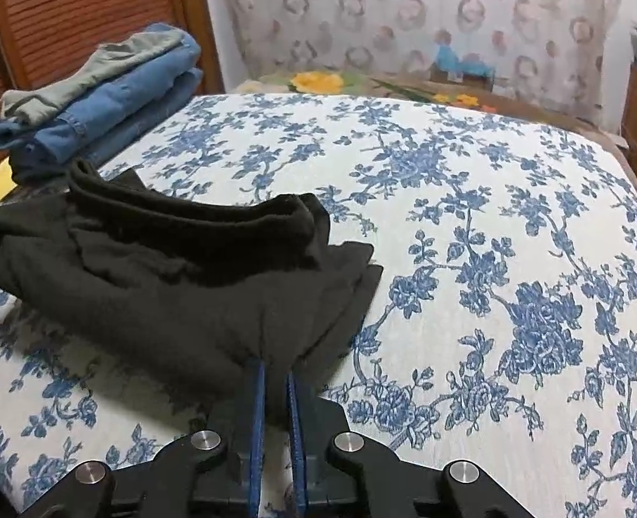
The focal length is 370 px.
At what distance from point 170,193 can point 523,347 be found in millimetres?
273

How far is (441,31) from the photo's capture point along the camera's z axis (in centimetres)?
163.4

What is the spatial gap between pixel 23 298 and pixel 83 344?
44 millimetres

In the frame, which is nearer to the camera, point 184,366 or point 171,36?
point 184,366

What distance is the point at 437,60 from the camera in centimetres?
172.9

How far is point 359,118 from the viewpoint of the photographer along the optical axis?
36.3cm

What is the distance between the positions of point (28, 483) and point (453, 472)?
18.2 cm

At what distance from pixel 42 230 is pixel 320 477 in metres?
0.21

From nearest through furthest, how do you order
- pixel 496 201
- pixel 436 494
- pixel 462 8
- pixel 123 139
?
pixel 436 494, pixel 496 201, pixel 123 139, pixel 462 8

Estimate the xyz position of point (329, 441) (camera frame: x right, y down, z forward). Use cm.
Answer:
(0.3, 4.1, 7.8)

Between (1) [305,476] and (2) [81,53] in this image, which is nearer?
(1) [305,476]

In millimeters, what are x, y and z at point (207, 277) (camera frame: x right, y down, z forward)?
(-49, 8, 161)

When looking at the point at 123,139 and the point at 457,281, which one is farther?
the point at 123,139

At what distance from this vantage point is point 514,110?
1.11m

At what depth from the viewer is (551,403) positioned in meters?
0.14

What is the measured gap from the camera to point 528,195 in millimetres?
252

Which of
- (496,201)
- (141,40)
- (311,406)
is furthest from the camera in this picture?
(141,40)

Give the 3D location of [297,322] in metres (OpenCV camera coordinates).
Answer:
(-0.008, 0.024, 0.141)

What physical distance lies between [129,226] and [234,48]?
7.640 ft

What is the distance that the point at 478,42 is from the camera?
1.59 metres

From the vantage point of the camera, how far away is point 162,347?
130 mm

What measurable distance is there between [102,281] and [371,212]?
16.9 cm

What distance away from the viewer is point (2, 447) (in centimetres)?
12.4
